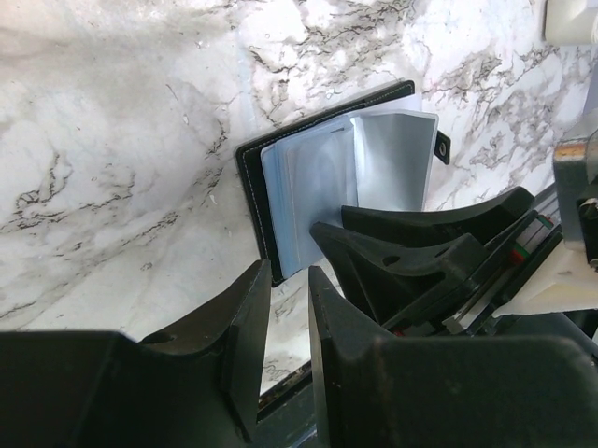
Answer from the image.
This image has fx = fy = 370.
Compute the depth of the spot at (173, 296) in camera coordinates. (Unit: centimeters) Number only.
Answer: 21.3
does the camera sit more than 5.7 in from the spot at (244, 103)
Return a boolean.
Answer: True
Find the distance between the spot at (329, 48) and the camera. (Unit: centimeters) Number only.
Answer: 22.5
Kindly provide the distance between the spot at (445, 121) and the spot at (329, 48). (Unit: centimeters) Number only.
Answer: 15.6
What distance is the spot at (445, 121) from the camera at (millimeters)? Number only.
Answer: 331
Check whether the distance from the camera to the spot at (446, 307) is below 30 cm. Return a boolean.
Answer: True
